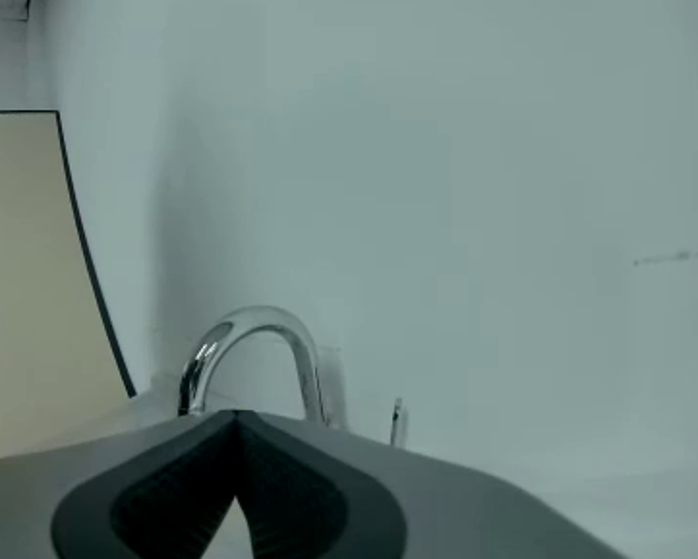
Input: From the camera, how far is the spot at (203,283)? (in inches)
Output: It's roughly 17.5 inches from the lens.
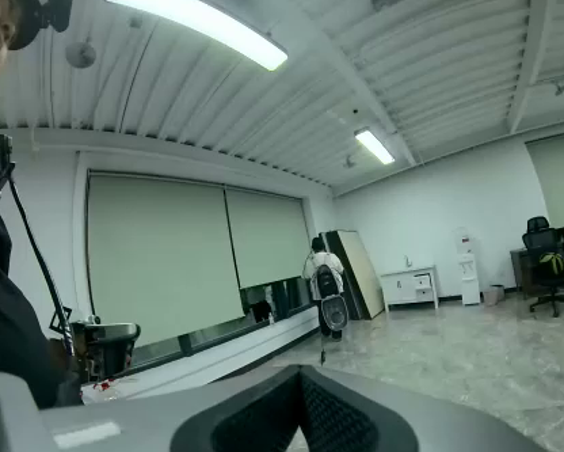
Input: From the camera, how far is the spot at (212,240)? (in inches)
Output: It's roughly 111.2 inches from the lens.
